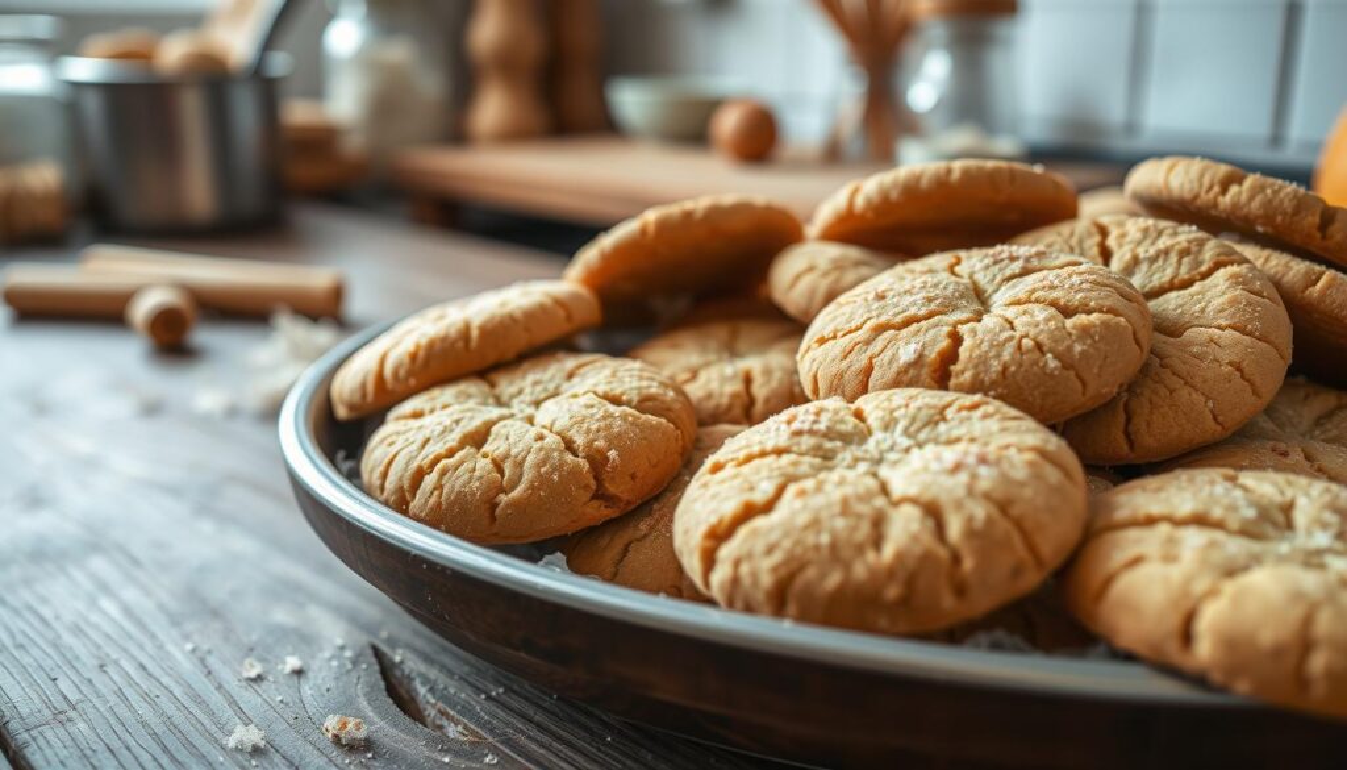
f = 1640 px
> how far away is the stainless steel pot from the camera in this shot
Roughly 84.6 cm.
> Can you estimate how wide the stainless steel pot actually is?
About 10.8 cm, judging by the image.
